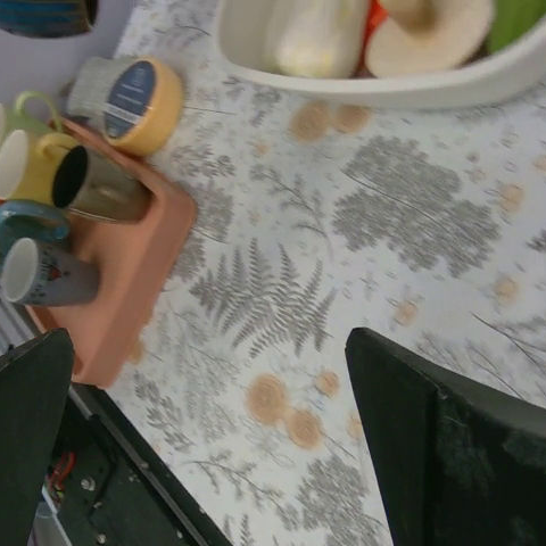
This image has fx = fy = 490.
Q: If the robot grabbed at the view's centre and missed the mug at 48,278, which way should the next attempt move, left or right?
A: Left.
Q: Could the gripper sweep through the whole left half of the photo and hit the part of the tray at 131,250?
A: Yes.
